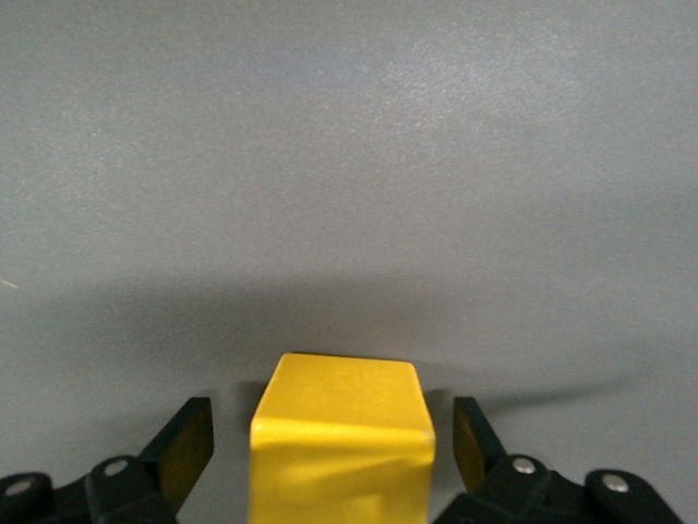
[request] Length of the straight line joining the spot at (x=328, y=405) and the spot at (x=230, y=108)?
A. 64mm B. 101mm C. 26mm D. 41mm
[reply] B
[request] For the log: distance between the spot at (x=647, y=118) and the spot at (x=591, y=130)?
A. 40mm B. 20mm
[reply] B
[request] the depth at the spot at (x=591, y=130)?
A. 85mm B. 144mm C. 244mm D. 413mm
[reply] B
[request] Does the spot at (x=328, y=405) lie farther from the camera than the spot at (x=230, y=108)?
A. Yes B. No
[reply] B
[request] How much distance separates the camera from the spot at (x=231, y=164)?
A. 144mm B. 274mm
[reply] A
[request] Are the camera and the spot at (x=242, y=28) separated by more than 250mm?
A. No B. Yes
[reply] A
[request] Check whether the distance from the camera to the spot at (x=60, y=68) is below 100mm.
A. No B. Yes
[reply] A
